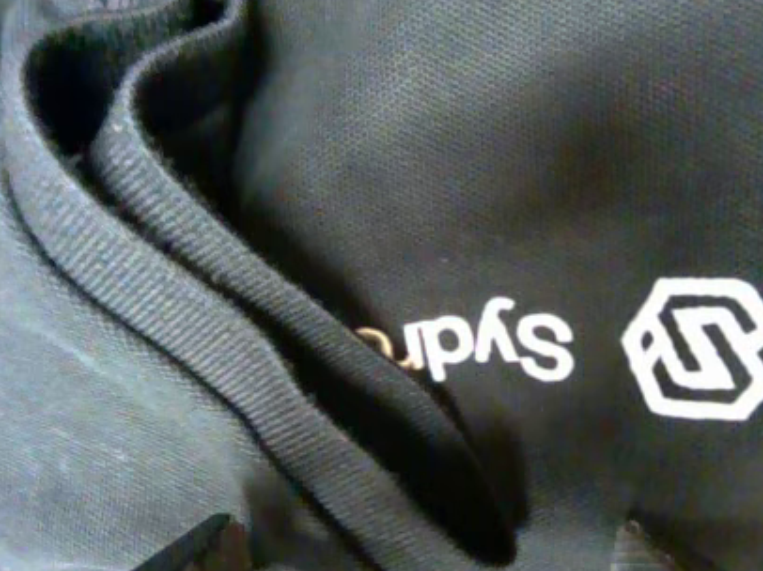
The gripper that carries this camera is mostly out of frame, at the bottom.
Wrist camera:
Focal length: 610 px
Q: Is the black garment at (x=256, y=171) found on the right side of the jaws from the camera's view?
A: No.
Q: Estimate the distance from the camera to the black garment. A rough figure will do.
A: About 101 millimetres.
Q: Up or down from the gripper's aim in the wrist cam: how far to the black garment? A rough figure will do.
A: Up 52 millimetres.
